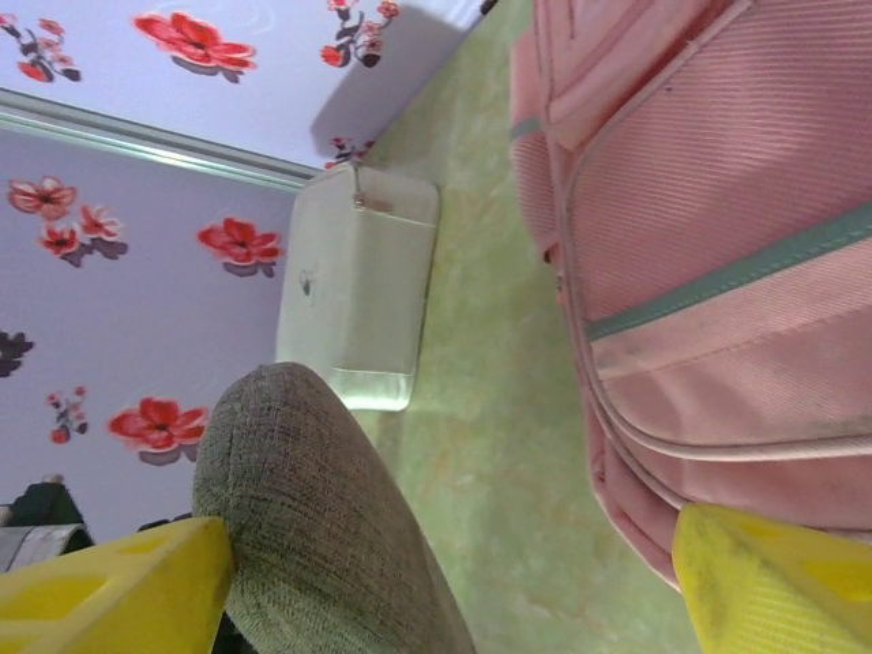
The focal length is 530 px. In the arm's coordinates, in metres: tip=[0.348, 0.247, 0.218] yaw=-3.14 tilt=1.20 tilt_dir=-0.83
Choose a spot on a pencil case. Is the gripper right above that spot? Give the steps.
Pencil case: pixel (314, 518)
Going straight down, the gripper lands at: (815, 516)
Gap right in the image ≈ -0.017 m
Gap up in the image ≈ 0.003 m
Image right, in the arm's axes = (cos(yaw), sin(yaw)) = (cos(-3.14), sin(-3.14)) = (-1.000, -0.002)
Image up, in the arm's axes = (-sin(yaw), cos(yaw)) = (0.002, -1.000)
Move = gap right × image right + gap up × image up = -0.017 × (-1.000, -0.002) + 0.003 × (0.002, -1.000) = (0.017, -0.003) m
Goal = tip + move = (0.348, 0.247) + (0.017, -0.003) = (0.365, 0.244) m
Length of the move = √(0.017² + (-0.003)²) = 0.017 m
Lined up (within 0.02 m)? 0.017 < 0.02, so yes
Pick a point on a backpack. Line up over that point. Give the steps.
Backpack: pixel (709, 205)
Going straight down, the gripper lands at: (815, 516)
Gap right in the image ≈ -0.008 m
Gap up in the image ≈ 0.103 m
Image right, in the arm's axes = (cos(yaw), sin(yaw)) = (cos(-3.14), sin(-3.14)) = (-1.000, -0.002)
Image up, in the arm's axes = (-sin(yaw), cos(yaw)) = (0.002, -1.000)
Move = gap right × image right + gap up × image up = -0.008 × (-1.000, -0.002) + 0.103 × (0.002, -1.000) = (0.008, -0.103) m
Goal = tip + move = (0.348, 0.247) + (0.008, -0.103) = (0.356, 0.144) m
Length of the move = √(0.008² + (-0.103)²) = 0.103 m
Lined up to begin with (within 0.02 m)? 0.103 ≥ 0.02, so no
